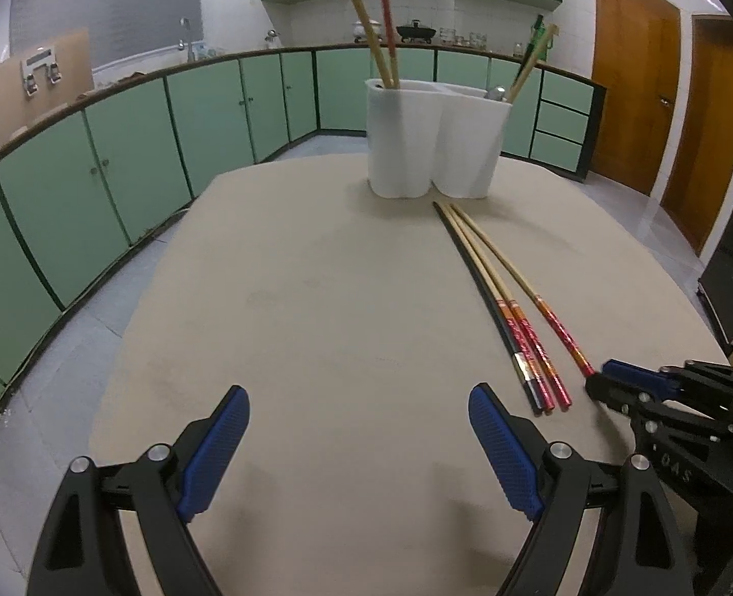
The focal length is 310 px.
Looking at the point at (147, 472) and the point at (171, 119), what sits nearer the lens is the point at (147, 472).
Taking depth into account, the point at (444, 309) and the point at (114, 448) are 239 mm apart.
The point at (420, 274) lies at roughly 237 mm from the camera.
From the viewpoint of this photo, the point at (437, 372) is 175 mm away.
